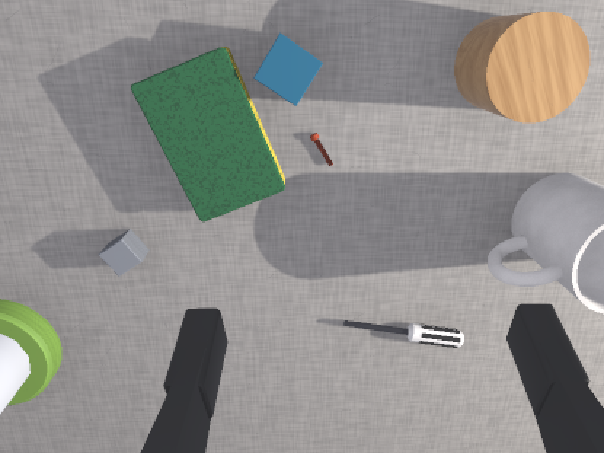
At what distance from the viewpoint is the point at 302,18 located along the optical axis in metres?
0.313

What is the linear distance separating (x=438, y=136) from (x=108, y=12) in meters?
0.235

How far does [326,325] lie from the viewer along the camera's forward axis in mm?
399

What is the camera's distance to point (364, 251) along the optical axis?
1.230 ft

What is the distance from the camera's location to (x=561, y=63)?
273 millimetres

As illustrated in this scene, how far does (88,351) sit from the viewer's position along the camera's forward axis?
40.0 cm

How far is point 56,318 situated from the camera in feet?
1.270

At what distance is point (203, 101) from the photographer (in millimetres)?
305

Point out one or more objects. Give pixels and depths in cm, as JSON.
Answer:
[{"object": "sponge", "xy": [211, 133], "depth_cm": 31.2}, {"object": "block", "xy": [288, 69], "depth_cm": 29.4}, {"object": "screwdriver", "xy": [418, 332], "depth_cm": 38.8}, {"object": "bolt", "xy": [320, 147], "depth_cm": 33.9}, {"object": "cylinder", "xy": [523, 66], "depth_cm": 27.3}]

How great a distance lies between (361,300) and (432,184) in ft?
0.364

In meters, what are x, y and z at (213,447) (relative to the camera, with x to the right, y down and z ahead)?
(-0.082, 0.205, 0.442)

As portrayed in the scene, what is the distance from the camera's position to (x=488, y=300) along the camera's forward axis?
395 mm

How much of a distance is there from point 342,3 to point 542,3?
134mm

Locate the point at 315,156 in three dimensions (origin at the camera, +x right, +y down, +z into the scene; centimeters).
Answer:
(1.0, -5.0, 34.6)

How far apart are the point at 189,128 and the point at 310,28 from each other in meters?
0.103
